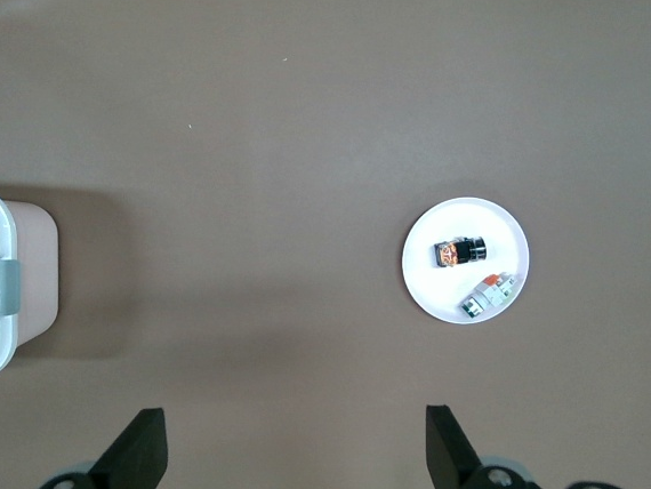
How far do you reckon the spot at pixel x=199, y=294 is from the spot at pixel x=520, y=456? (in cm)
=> roughly 55.8 cm
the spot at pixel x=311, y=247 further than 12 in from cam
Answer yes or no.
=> yes
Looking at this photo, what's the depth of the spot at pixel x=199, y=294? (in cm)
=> Looks like 66.2 cm.
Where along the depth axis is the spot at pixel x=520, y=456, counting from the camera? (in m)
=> The depth is 0.680 m.
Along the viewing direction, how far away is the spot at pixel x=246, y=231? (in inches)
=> Around 25.8 in.
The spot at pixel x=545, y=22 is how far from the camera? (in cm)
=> It's 63.2 cm away.
